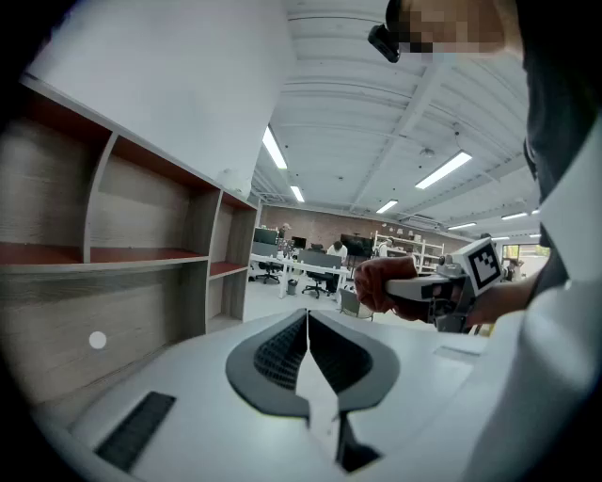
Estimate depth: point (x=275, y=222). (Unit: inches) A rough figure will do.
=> Looks like 219 in.
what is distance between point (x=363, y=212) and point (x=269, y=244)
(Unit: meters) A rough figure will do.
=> Estimated: 3.93 m.
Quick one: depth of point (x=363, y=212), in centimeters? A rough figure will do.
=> Depth: 512 cm.
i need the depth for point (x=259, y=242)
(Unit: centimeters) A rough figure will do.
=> Point (x=259, y=242) sits about 285 cm away.
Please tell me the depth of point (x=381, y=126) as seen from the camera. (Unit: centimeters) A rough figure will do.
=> Approximately 156 cm.
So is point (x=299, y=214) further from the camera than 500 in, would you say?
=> no
